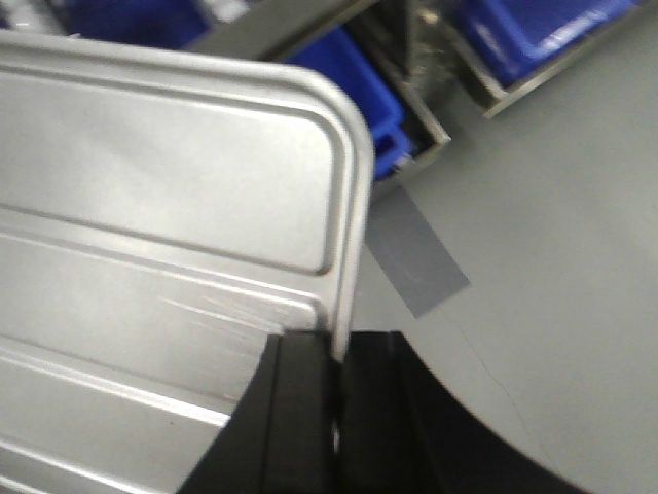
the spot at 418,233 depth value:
113 cm.
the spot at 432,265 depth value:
110 cm.
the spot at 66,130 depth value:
14 cm.
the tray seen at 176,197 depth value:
14 cm.
